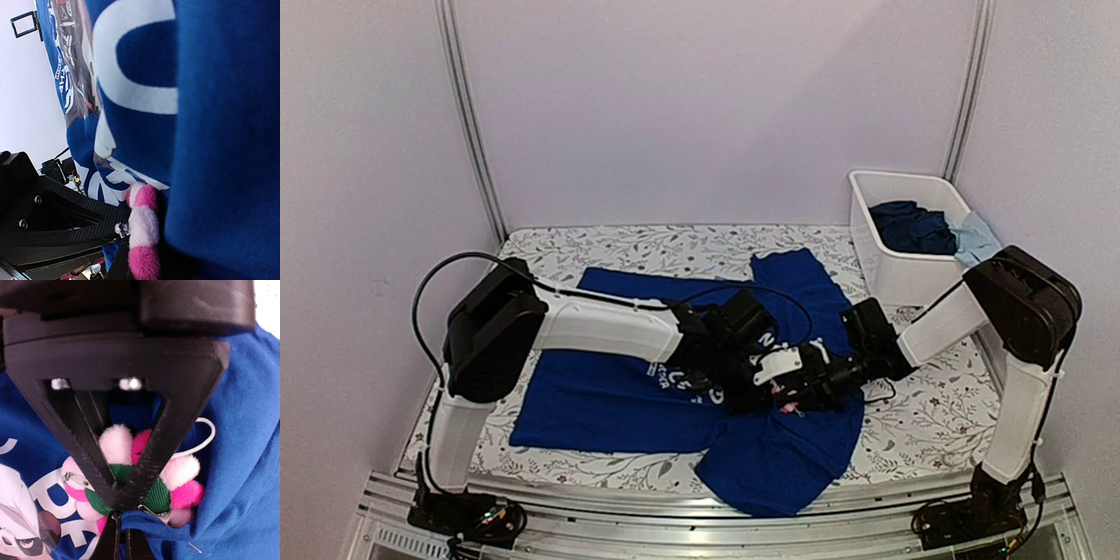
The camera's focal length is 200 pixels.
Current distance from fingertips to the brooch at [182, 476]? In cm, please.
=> 3.9 cm
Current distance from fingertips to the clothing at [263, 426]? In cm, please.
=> 9.0 cm
